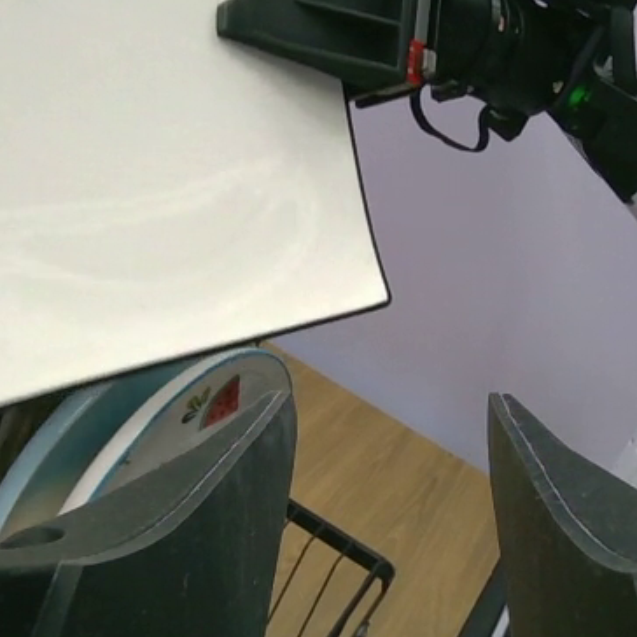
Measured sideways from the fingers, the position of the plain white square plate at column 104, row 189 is 101 millimetres to the left.
